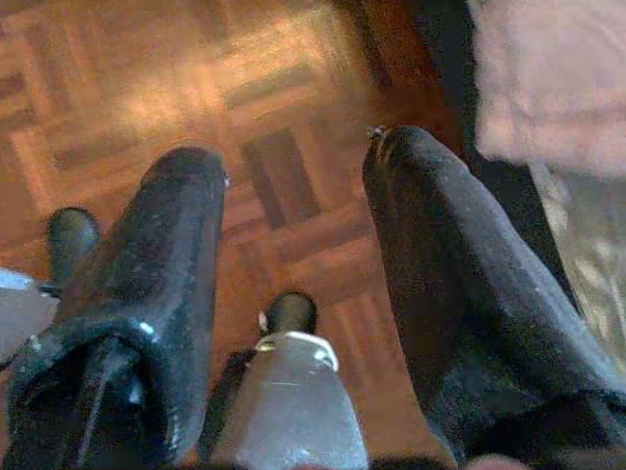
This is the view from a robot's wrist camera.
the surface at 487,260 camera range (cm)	6.2
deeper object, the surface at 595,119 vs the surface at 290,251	surface at 290,251
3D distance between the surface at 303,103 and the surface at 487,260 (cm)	62.8
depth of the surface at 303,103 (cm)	66.0
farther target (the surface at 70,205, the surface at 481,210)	surface at 70,205
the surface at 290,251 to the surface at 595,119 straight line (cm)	41.2
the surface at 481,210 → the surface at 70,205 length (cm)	69.2
